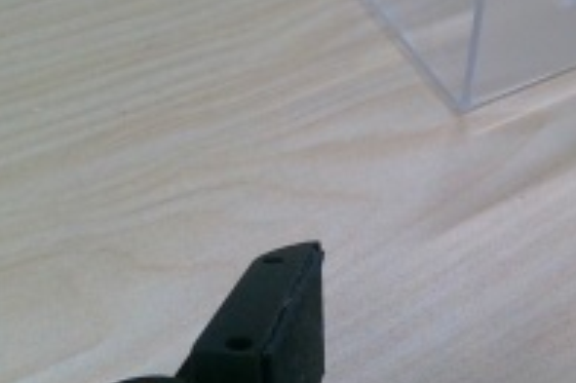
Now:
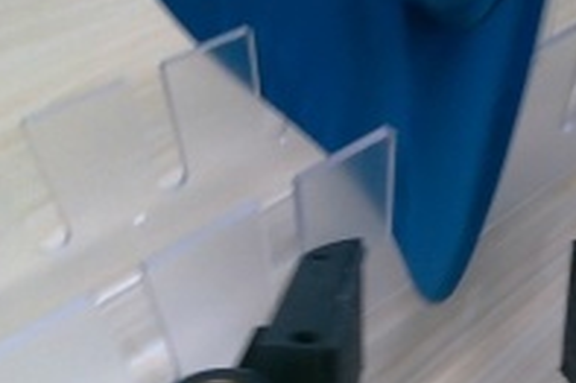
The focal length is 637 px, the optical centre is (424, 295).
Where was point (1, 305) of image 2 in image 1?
out of view
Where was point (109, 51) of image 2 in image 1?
out of view
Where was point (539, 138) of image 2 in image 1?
out of view
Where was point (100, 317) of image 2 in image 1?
out of view
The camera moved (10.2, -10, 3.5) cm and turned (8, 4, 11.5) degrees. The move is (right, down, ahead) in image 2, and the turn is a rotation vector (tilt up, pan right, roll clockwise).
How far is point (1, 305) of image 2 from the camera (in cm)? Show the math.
Same point in image 1: out of view, so can't triangulate
Estimated depth: about 19.0 cm
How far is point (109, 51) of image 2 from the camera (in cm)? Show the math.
Same point in image 1: out of view, so can't triangulate
Estimated depth: about 29.6 cm
